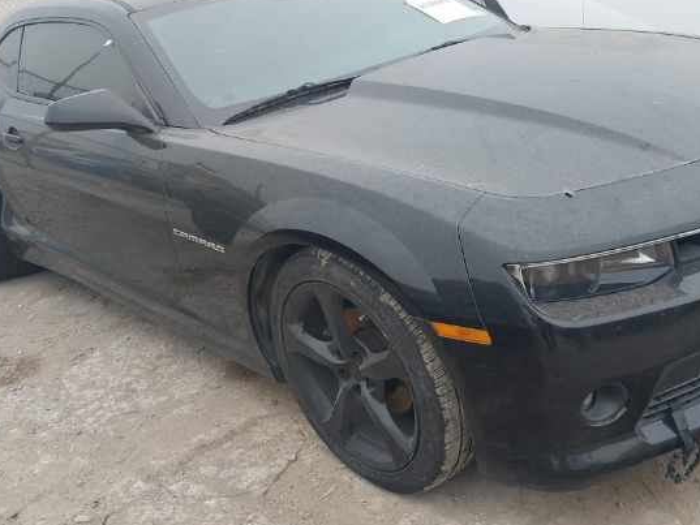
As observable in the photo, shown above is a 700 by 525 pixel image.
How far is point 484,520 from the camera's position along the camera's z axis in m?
2.50

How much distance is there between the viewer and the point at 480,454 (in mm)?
2274

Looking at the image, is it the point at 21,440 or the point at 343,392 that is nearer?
the point at 343,392

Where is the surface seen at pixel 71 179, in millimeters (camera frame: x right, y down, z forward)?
(-1093, -329, 3574)

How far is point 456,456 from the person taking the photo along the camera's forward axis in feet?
7.79

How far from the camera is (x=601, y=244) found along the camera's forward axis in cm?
200

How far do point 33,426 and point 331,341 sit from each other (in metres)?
1.47

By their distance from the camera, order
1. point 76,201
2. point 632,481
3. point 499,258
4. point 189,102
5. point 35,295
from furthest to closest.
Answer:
point 35,295 → point 76,201 → point 189,102 → point 632,481 → point 499,258

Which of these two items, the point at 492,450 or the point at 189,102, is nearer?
the point at 492,450

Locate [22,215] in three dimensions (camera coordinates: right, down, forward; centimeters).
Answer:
(-152, -22, 425)

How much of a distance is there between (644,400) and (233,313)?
1.39 m

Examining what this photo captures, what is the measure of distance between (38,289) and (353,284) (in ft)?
9.83

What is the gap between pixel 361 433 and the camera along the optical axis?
2728mm

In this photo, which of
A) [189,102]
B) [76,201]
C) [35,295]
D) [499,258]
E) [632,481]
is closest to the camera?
[499,258]

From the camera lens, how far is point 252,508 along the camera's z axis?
108 inches

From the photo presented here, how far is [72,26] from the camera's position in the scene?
3.68m

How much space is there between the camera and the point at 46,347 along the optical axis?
415cm

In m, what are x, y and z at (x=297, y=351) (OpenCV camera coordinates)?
(-0.16, 0.27, 2.73)

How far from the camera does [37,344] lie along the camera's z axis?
4.19m

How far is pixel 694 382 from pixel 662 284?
31 centimetres

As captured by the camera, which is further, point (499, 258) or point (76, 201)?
point (76, 201)

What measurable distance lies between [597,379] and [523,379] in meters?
0.17

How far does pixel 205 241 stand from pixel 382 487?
0.96 meters
